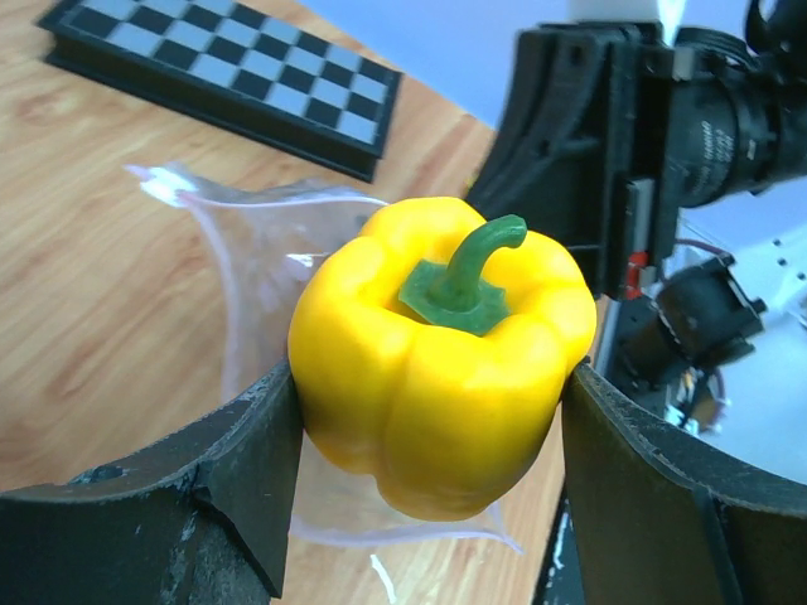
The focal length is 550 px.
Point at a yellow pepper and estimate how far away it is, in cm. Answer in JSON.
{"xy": [441, 333], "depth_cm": 11.5}
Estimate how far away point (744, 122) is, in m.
0.207
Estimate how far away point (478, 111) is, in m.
0.776
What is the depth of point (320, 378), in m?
0.117
